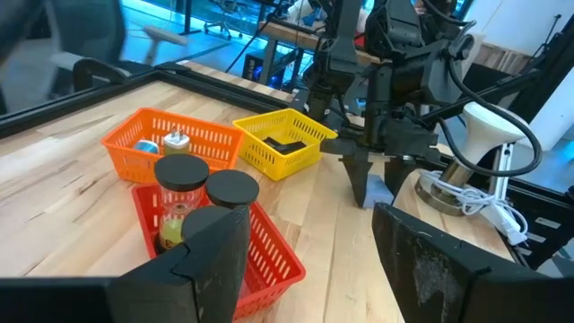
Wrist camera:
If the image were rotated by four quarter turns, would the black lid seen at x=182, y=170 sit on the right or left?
left
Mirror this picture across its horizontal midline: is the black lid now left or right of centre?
left
